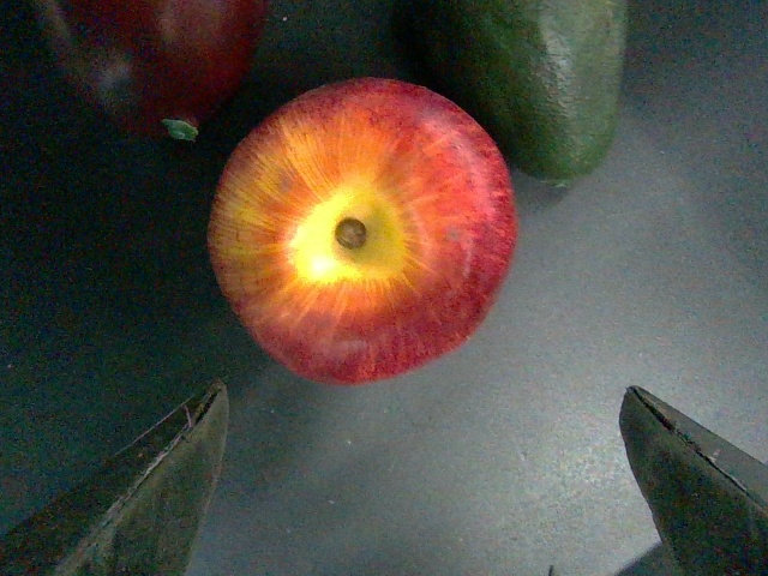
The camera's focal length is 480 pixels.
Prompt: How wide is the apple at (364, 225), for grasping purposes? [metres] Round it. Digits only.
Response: 0.07

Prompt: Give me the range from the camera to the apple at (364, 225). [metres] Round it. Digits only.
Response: 0.11

